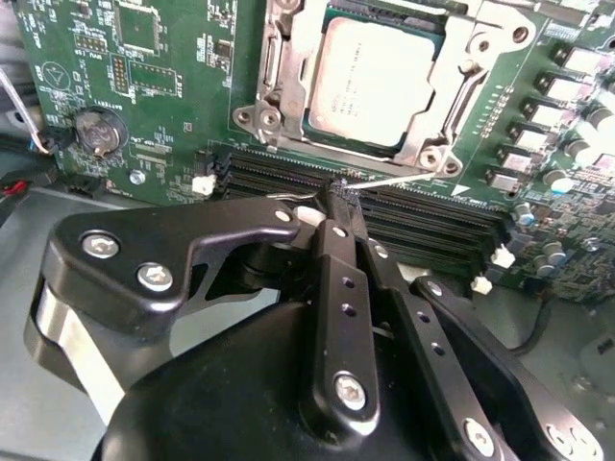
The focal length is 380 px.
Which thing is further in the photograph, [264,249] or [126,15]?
[126,15]

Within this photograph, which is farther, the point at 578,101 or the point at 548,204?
the point at 548,204

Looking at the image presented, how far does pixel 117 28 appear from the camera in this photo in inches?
5.87

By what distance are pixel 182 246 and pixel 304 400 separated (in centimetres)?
4.1

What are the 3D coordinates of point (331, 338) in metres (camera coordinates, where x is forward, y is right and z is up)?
(0.073, 0.005, -0.021)

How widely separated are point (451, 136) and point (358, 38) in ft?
0.179

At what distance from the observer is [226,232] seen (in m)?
0.095

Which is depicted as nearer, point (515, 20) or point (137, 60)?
point (515, 20)

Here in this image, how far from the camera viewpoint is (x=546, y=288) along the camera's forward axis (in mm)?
197

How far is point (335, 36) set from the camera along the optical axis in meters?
0.133

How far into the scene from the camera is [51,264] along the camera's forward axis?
69mm

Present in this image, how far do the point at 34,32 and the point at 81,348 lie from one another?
5.93 inches

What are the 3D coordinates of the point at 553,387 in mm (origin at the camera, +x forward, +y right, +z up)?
(171, 113, -73)

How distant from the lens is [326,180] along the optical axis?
0.179 metres

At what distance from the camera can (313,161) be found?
175 mm

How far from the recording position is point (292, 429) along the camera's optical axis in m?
0.061

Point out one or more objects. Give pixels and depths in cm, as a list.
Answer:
- cpu cover (289,53): 14.0 cm
- thin silvery locking lever (408,177): 17.3 cm
- green motherboard (174,58): 15.3 cm

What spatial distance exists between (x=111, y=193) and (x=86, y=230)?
0.486 feet
